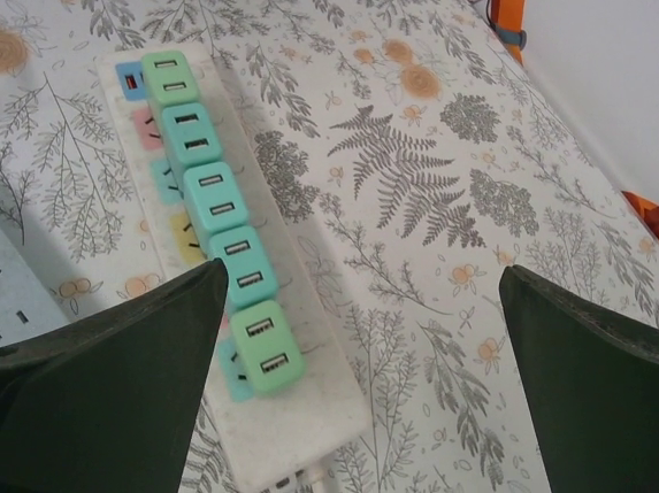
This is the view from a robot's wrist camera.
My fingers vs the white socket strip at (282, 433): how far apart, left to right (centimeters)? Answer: 4.3 centimeters to the left
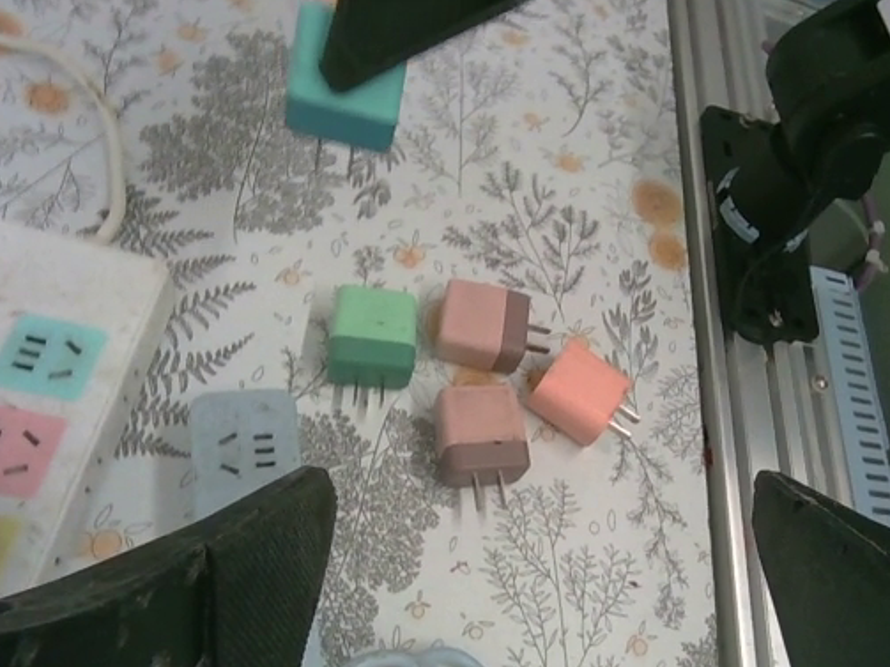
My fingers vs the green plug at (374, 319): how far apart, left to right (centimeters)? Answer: 8.3 centimeters to the left
